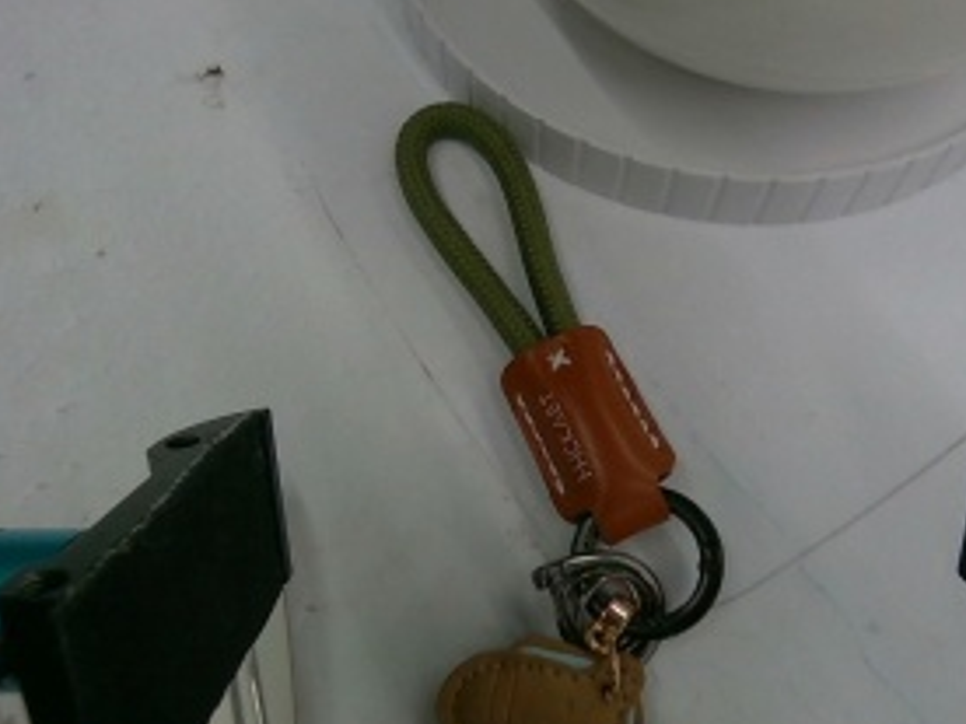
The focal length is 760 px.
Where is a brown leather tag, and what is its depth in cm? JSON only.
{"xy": [589, 431], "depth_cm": 13.9}
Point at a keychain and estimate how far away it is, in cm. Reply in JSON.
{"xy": [540, 701], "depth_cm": 12.7}
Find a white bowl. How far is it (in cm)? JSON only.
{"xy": [768, 40], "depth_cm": 12.8}
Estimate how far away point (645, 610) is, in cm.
13.6
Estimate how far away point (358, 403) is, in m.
0.154
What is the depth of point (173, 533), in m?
0.073
